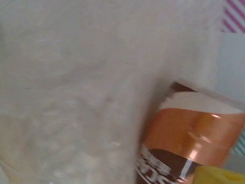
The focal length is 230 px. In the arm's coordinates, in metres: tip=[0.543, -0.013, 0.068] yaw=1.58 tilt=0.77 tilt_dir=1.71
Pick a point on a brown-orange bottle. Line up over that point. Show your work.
Brown-orange bottle: pixel (190, 150)
Spot straight below the gripper: (37, 140)
Offset right in the image ≈ 0.081 m
Offset up in the image ≈ -0.022 m
Image right, in the arm's axes = (cos(yaw), sin(yaw)) = (cos(1.58), sin(1.58)) = (-0.009, 1.000)
Image up, in the arm's axes = (-sin(yaw), cos(yaw)) = (-1.000, -0.009)
Move = offset right * image right + offset up * image up = 0.081 * (-0.009, 1.000) + (-0.022) * (-1.000, -0.009) = (0.021, 0.081) m
Target = tip + move = (0.543, -0.013) + (0.021, 0.081) = (0.564, 0.068) m
Distance to move = sqrt(0.021^2 + 0.081^2) = 0.084 m
Lined up already (within 0.02 m)? 0.084 >= 0.02, so no
